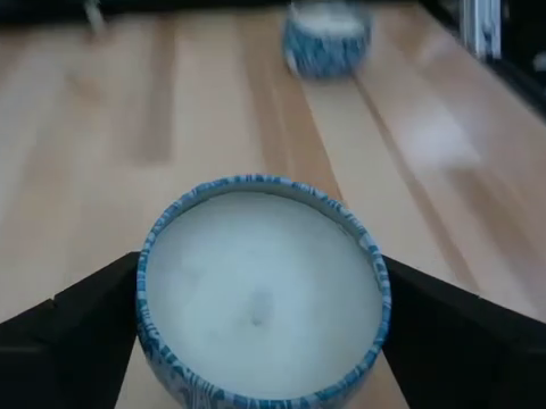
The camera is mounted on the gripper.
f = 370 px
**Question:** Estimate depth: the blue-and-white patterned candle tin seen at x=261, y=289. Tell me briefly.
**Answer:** The camera is 9.2cm from the blue-and-white patterned candle tin seen at x=261, y=289.

